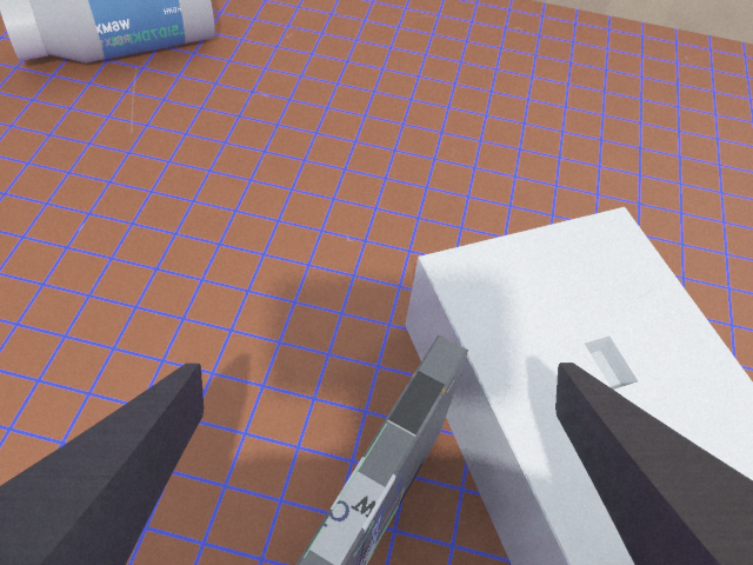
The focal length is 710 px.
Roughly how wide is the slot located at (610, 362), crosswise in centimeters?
0.9 centimeters

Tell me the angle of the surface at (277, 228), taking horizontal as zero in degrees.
0°

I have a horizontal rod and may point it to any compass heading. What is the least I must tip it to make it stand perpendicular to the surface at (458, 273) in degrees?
90°

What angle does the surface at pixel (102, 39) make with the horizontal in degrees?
88°

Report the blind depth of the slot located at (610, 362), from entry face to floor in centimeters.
0.9 centimeters

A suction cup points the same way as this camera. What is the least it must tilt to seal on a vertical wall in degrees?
54°

